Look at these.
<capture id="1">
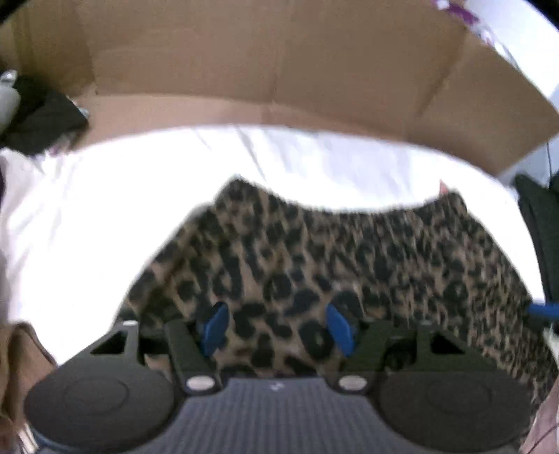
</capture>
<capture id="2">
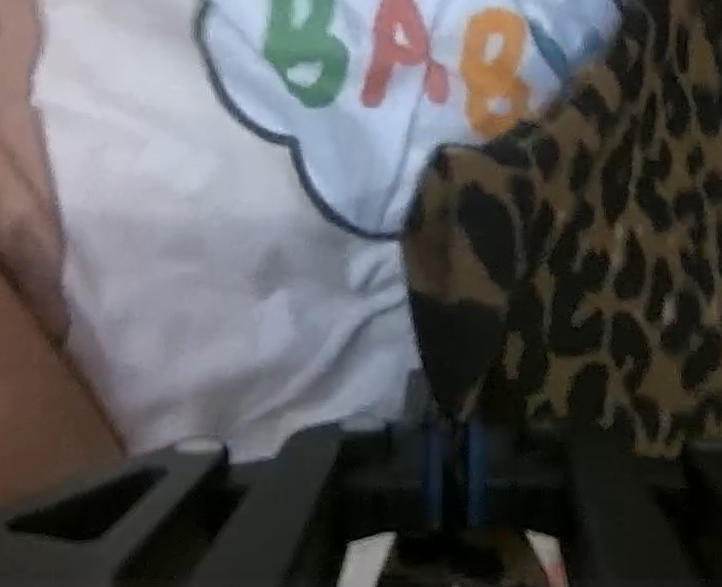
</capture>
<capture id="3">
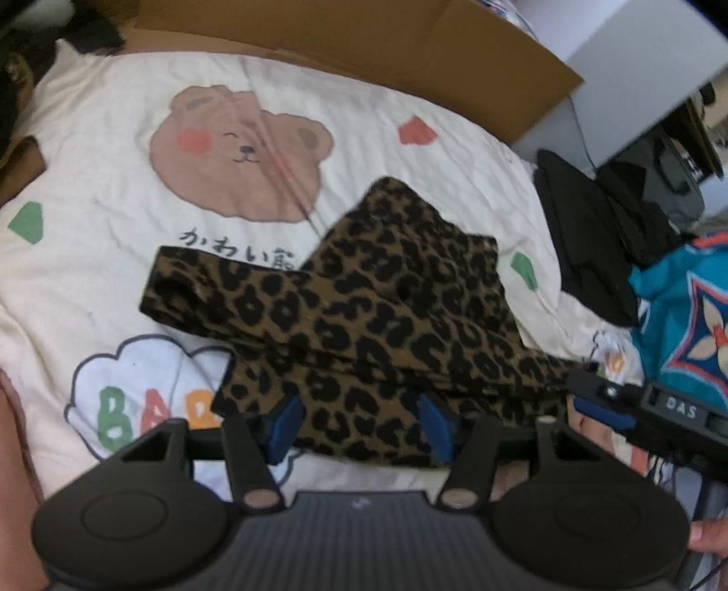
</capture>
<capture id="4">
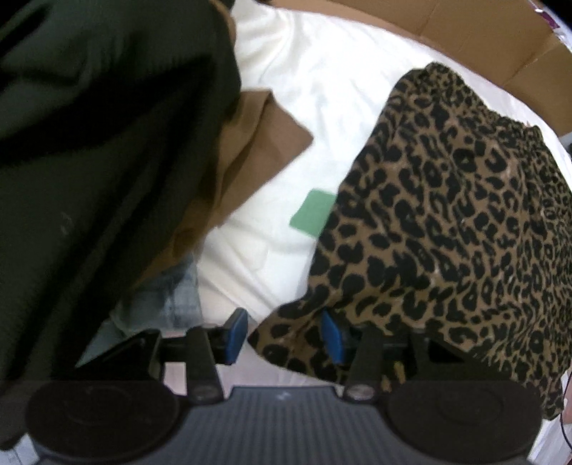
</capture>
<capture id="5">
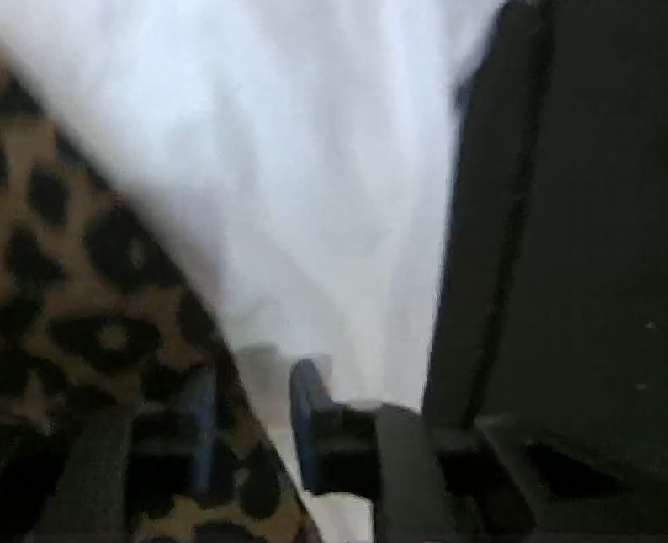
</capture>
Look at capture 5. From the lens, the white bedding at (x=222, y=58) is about 17.5 centimetres away.
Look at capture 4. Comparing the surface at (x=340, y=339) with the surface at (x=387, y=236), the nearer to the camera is the surface at (x=340, y=339).
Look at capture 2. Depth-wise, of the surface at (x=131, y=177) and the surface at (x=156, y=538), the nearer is the surface at (x=156, y=538).
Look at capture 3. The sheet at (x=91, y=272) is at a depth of 19.3 centimetres.
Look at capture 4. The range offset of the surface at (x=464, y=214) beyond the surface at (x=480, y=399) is 16.1 centimetres.
